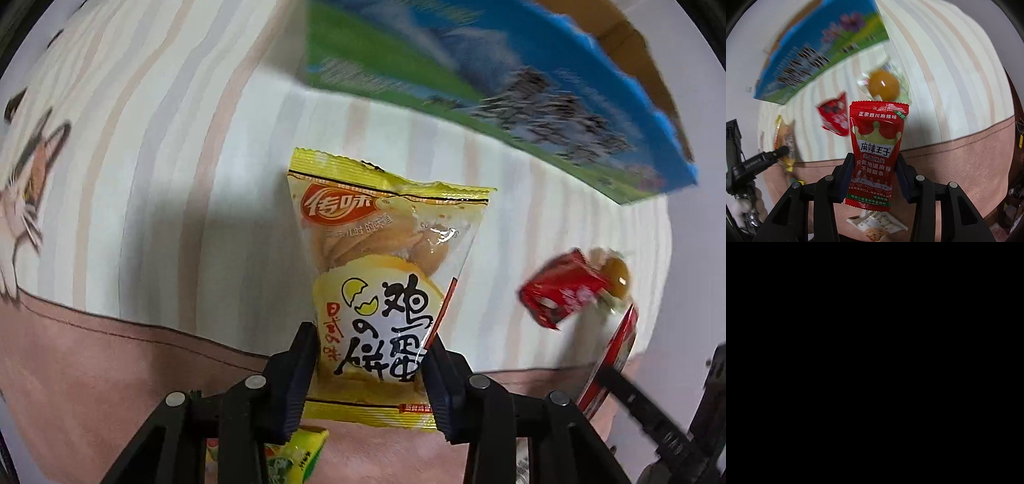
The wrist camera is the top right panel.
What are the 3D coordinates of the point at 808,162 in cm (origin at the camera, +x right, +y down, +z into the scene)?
(-13.3, 7.5, 19.9)

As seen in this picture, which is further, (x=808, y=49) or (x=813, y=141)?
(x=813, y=141)

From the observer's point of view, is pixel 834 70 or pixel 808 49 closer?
pixel 808 49

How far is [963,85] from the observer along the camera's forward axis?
103 mm

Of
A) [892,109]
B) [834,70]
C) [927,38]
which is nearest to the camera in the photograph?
[892,109]

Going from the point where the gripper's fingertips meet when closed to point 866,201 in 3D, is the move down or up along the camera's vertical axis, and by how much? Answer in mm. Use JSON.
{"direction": "down", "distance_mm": 40}

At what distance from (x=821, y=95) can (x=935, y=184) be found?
0.210 meters

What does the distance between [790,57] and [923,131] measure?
0.232 metres

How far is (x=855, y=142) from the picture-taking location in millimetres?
101

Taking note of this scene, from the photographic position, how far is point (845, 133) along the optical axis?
0.167 m

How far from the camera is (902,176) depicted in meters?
0.079

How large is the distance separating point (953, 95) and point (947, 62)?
47mm

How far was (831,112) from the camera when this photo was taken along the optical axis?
0.173 m

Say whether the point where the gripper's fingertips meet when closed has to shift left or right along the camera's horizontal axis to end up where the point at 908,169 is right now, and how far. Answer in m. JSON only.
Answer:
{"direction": "right", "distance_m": 0.025}

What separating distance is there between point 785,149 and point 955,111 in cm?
28.0

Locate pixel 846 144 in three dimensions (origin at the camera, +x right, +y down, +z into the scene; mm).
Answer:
(-41, 27, 165)

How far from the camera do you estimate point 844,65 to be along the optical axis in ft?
0.572

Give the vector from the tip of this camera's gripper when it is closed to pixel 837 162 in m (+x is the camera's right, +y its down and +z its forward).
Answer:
(-0.060, 0.021, 0.043)

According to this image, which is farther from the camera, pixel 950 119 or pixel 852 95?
pixel 852 95

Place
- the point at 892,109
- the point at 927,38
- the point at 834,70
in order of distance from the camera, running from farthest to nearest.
1. the point at 834,70
2. the point at 927,38
3. the point at 892,109

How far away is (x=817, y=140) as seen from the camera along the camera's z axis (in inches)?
7.44

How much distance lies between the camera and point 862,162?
0.101 meters

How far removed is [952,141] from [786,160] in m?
0.284

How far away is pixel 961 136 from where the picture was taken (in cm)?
10.4

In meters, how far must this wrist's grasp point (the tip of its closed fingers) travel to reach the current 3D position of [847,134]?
0.058

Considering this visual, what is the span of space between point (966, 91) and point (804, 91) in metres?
0.290

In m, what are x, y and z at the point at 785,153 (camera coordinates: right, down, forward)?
(-0.173, 0.052, 0.171)
